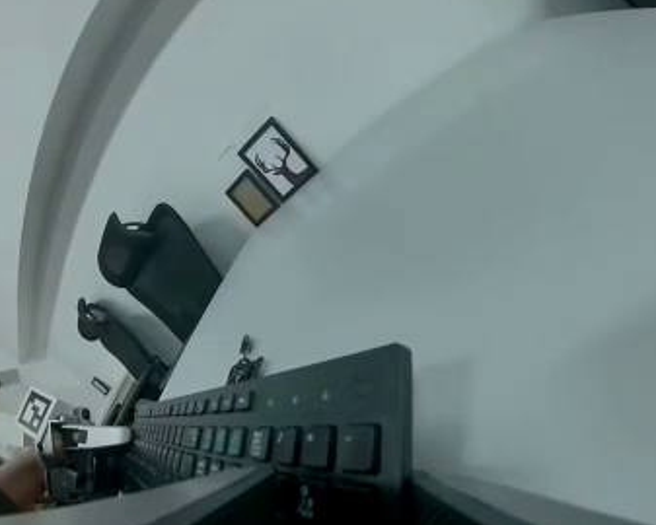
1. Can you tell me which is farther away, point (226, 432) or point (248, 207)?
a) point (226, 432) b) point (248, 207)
b
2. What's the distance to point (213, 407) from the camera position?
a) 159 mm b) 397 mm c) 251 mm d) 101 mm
a
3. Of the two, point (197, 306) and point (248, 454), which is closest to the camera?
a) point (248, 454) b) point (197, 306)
a
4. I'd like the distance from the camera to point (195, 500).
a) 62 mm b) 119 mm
a
